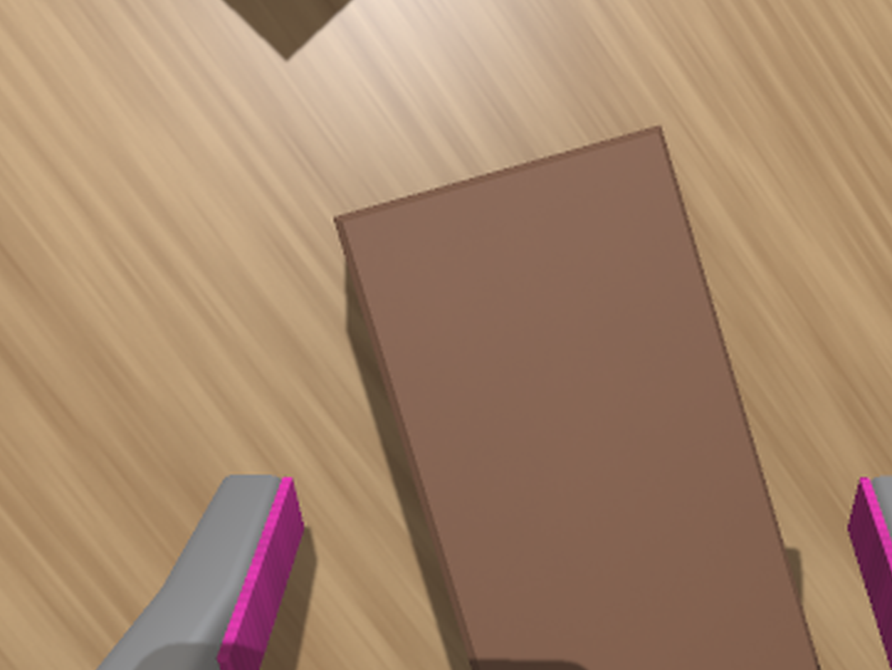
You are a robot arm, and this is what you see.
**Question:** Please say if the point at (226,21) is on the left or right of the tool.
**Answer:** Left.

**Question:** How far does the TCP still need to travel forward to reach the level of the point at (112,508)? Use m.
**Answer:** About 0.016 m.

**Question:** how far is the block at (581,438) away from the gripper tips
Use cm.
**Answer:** About 1.0 cm.

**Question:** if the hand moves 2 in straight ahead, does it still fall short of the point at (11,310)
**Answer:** No.

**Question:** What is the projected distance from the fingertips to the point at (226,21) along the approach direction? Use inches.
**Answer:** About 2.7 in.

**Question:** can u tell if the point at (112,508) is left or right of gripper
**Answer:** Left.

